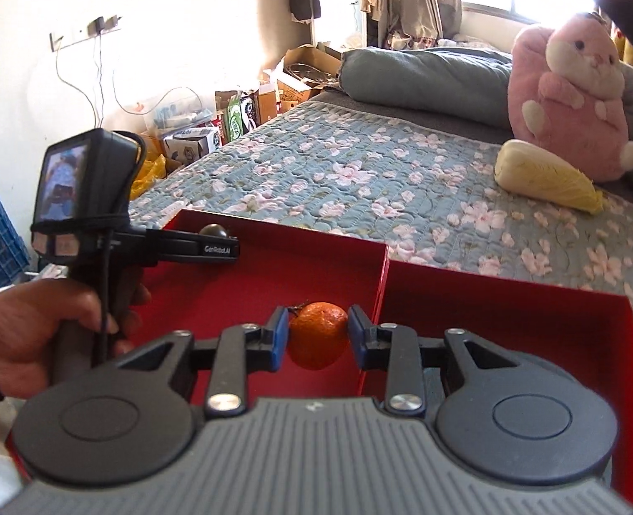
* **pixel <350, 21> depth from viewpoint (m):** 2.08
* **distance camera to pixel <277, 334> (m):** 0.11
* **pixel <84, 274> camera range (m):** 0.15
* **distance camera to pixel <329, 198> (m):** 0.40
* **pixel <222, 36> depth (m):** 1.33
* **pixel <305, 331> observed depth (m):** 0.14
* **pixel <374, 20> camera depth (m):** 1.62
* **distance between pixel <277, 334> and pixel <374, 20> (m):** 2.25
